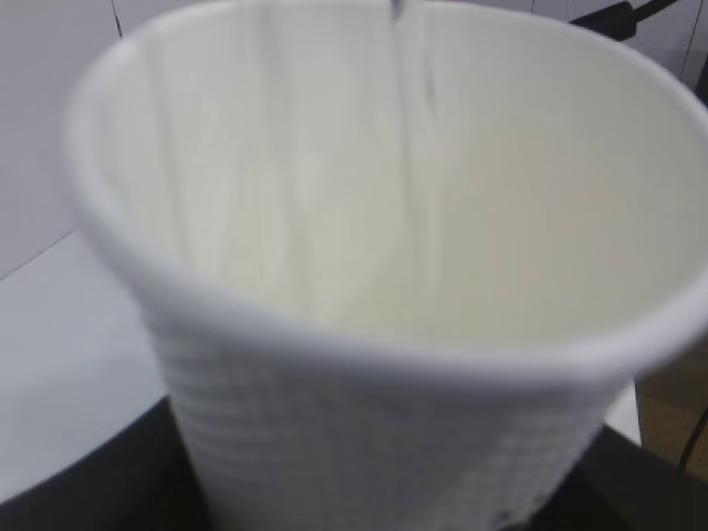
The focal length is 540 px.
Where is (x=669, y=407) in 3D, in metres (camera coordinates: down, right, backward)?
(0.346, 0.680, -1.184)

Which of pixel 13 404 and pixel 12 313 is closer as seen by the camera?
pixel 13 404

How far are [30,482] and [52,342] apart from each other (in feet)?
0.47

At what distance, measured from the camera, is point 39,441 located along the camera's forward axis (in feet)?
1.26

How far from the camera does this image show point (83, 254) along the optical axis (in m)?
0.59

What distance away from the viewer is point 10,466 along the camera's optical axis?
0.37 meters

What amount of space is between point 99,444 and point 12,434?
0.07m

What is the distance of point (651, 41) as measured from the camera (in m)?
1.26

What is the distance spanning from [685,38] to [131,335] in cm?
133.2

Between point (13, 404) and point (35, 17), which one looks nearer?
point (13, 404)

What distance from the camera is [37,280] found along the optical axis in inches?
21.64

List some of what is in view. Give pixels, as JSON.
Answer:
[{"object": "paper cup", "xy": [387, 288]}, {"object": "water", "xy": [428, 77]}]

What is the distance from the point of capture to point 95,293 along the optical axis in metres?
0.53

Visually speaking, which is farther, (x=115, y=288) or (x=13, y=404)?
(x=115, y=288)

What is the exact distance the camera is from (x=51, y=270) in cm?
56.4

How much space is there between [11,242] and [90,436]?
27.0cm

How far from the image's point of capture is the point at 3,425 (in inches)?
15.62

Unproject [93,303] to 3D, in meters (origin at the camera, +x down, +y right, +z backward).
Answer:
(0.053, -0.246, -0.518)
